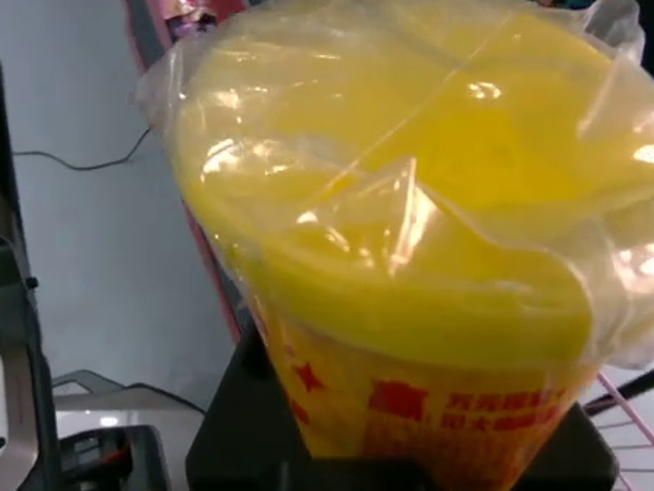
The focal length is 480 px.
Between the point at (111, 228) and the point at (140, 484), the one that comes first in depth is the point at (140, 484).
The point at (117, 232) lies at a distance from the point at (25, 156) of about 0.4 m.
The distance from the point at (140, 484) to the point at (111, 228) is 0.7 m.
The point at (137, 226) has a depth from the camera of 1.3 m.
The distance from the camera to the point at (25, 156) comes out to 1.4 m.
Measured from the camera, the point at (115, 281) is 1.2 m away.
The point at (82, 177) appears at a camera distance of 1.4 m.
